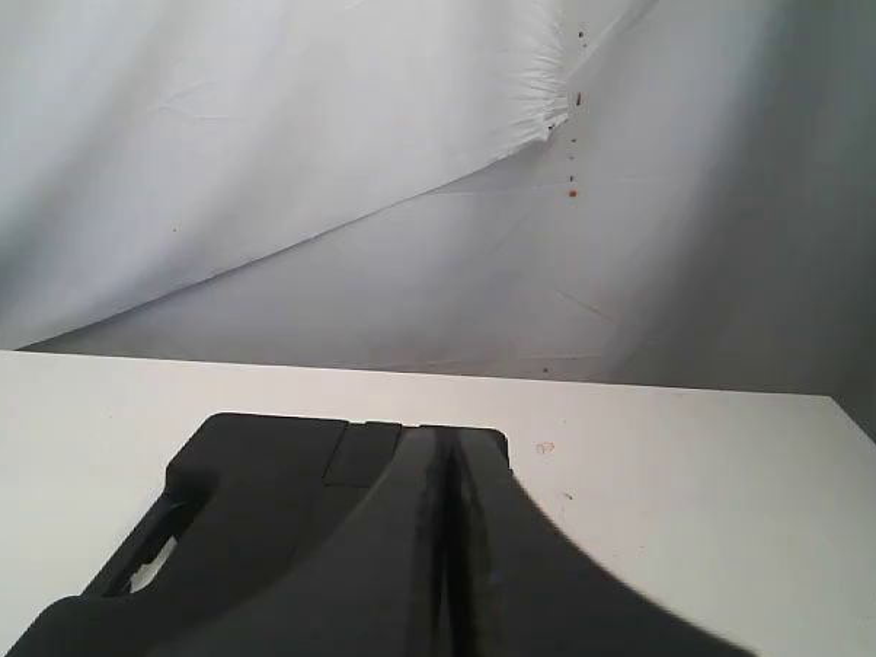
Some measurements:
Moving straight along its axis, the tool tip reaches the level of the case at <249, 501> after 0.253 m.
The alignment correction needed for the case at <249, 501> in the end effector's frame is 0.107 m to the left and 0.171 m down.
